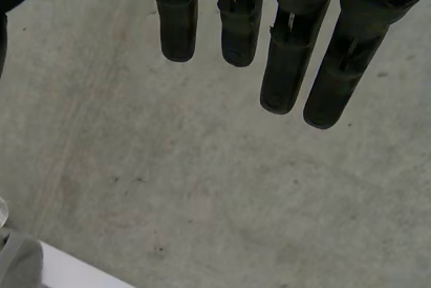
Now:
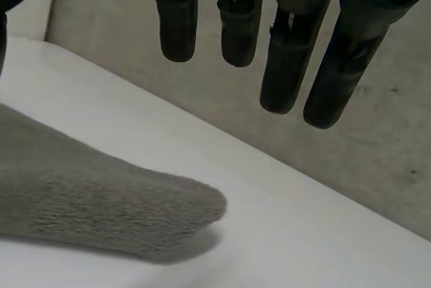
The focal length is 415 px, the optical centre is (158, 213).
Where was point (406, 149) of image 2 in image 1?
[153, 230]
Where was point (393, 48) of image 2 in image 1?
[133, 145]
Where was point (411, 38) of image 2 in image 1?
[145, 137]
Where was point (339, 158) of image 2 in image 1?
[101, 239]
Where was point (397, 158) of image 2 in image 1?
[148, 238]
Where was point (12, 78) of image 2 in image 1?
out of view
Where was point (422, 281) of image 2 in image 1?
out of view
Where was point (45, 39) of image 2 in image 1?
out of view
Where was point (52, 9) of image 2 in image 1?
out of view
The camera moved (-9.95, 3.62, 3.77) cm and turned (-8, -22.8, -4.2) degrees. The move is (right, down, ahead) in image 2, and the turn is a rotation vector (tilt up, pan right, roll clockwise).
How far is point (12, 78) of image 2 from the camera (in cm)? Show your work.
Match in image 1: out of view, so can't triangulate
Depth by eye ≈ 64.0 cm
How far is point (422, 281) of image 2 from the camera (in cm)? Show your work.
Match in image 1: out of view, so can't triangulate
Depth by eye ≈ 46.2 cm
